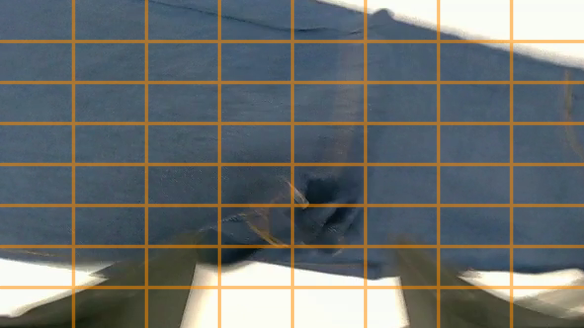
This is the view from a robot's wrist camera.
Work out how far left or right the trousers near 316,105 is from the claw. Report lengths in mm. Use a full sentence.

For the fingers to line up with the trousers near 316,105, the hand should shift 10 millimetres right.

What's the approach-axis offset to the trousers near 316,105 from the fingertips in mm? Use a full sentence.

The approach depth from the fingertips to the trousers near 316,105 is about 162 millimetres.

